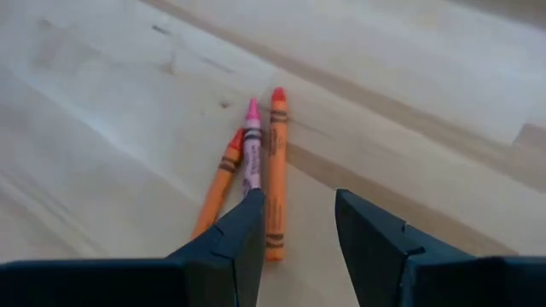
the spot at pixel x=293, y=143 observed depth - 14.5 cm
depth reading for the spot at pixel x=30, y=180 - 17.5 cm
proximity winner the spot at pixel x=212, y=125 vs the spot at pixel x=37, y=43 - the spot at pixel x=212, y=125
